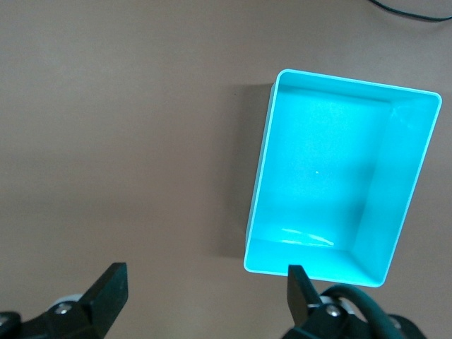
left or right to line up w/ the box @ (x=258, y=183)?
Right.
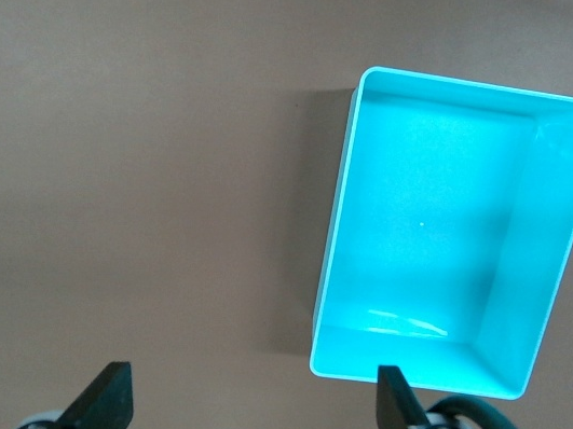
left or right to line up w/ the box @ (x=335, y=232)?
Right.
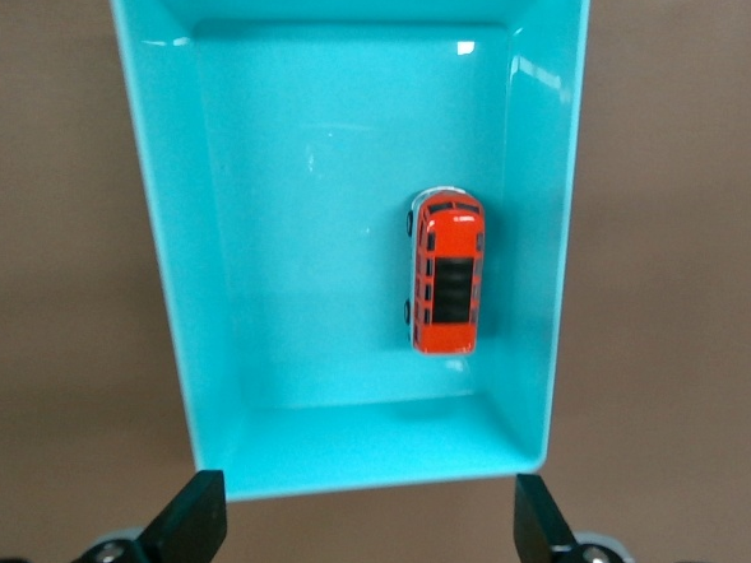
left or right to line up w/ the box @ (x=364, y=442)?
Left.
